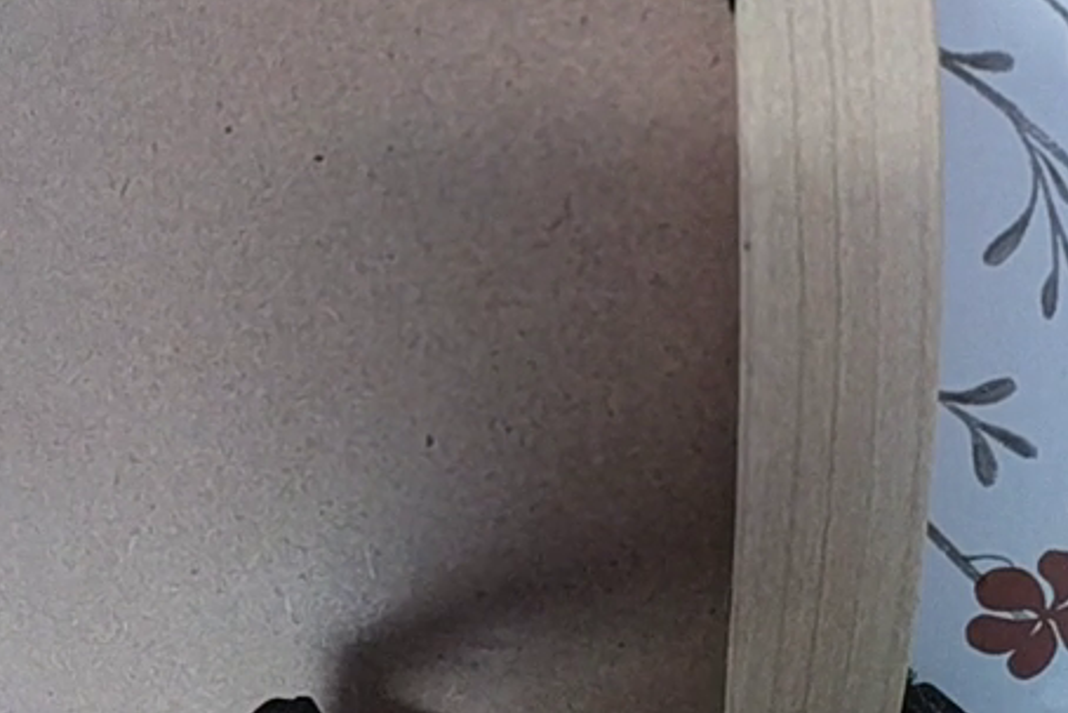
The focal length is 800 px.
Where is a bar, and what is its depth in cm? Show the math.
Location: (819, 361)
Endpoints: (739, 335), (937, 337)
Apparent size = √((937 - 739)² + (337 - 335)²) = 198 px
Actual size ≈ 2.0 cm
Distance from the camera = focal length × actual size / apparent size = 800 × 2.0 / 198 = 8.1 cm
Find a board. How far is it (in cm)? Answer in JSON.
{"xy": [255, 243], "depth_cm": 10.3}
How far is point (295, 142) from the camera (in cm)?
10.0
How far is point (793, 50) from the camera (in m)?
0.076
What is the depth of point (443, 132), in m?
0.095
